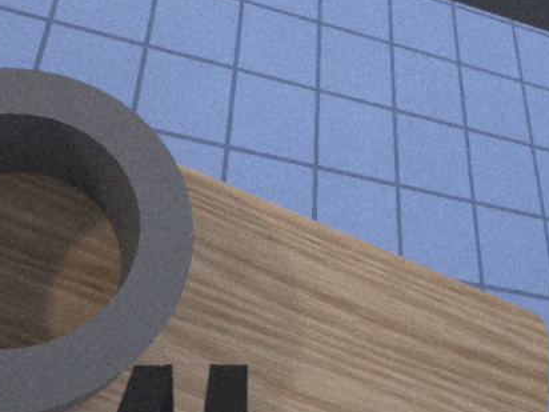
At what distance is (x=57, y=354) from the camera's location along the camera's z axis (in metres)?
0.176

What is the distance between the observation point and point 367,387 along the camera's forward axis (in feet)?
0.848

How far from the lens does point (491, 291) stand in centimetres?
30.2

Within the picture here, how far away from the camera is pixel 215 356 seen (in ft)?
0.789

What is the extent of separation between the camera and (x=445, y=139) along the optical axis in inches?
12.94

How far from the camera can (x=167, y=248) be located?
7.83 inches

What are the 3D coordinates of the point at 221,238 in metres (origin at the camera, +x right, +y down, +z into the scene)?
(-0.023, 0.014, 0.260)

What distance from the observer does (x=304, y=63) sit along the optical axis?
1.030 feet

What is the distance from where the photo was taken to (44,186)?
24.0cm

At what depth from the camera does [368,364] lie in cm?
26.3
